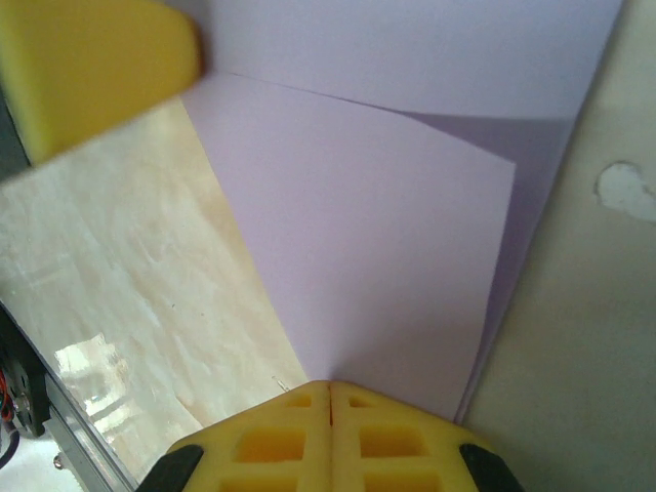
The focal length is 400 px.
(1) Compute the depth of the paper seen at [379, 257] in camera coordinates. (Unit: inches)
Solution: Maybe 3.0 inches.
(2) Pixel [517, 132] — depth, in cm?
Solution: 5.7 centimetres or so.
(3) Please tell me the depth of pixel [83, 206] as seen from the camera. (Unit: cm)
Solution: Looks like 16.2 centimetres.
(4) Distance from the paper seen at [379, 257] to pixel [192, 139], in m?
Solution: Roughly 0.062 metres.
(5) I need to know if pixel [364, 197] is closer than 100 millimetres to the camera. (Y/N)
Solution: Y
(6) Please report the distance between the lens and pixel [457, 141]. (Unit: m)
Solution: Its depth is about 0.063 metres.
